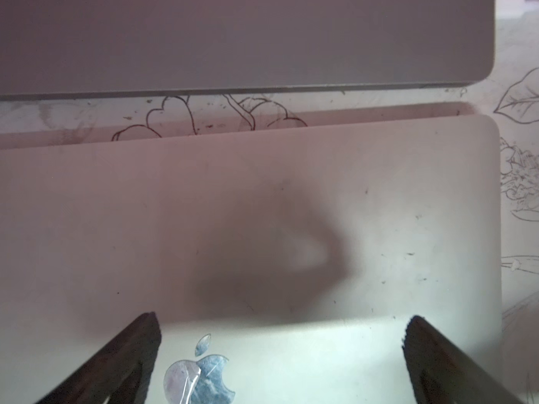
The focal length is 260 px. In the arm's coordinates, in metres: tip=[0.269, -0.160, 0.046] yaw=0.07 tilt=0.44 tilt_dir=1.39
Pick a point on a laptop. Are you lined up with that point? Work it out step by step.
Laptop: pixel (62, 26)
Going straight down, the gripper lands at: (277, 298)
Error right in the picture ≈ -0.087 m
Error up in the picture ≈ 0.110 m
Picture right, in the arm's axes = (cos(yaw), sin(yaw)) = (cos(0.07), sin(0.07)) = (0.998, 0.070)
Picture up, in the arm's axes = (-sin(yaw), cos(yaw)) = (-0.070, 0.998)
Move = error right × picture right + error up × picture up = -0.087 × (0.998, 0.070) + 0.110 × (-0.070, 0.998) = (-0.095, 0.104) m
Target = tip + move = (0.269, -0.160) + (-0.095, 0.104) = (0.174, -0.056) m
Length of the move = √((-0.095)² + 0.104²) = 0.141 m
Lined up (within 0.02 m)? 0.141 ≥ 0.02, so no
